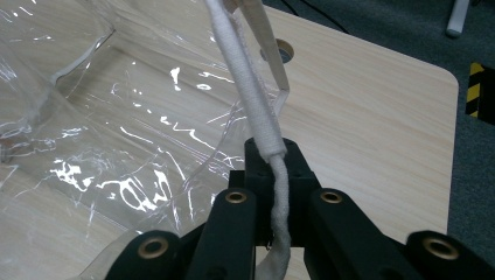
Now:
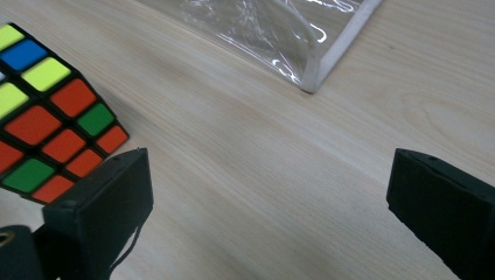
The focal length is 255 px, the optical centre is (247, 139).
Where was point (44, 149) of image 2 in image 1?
out of view
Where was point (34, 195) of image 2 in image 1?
out of view
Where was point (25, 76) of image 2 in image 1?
out of view
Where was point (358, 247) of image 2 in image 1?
out of view
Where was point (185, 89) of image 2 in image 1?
[38, 261]
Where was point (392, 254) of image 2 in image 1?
out of view
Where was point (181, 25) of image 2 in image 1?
[36, 190]
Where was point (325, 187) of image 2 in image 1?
out of view
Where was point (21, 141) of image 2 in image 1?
out of view
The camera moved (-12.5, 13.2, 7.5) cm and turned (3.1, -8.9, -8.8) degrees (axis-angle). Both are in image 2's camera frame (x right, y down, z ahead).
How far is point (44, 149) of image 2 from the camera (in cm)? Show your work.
In image 1: out of view, so can't triangulate
Estimated depth ≈ 11.3 cm
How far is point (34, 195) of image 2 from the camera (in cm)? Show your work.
In image 1: out of view, so can't triangulate
Estimated depth ≈ 12.1 cm
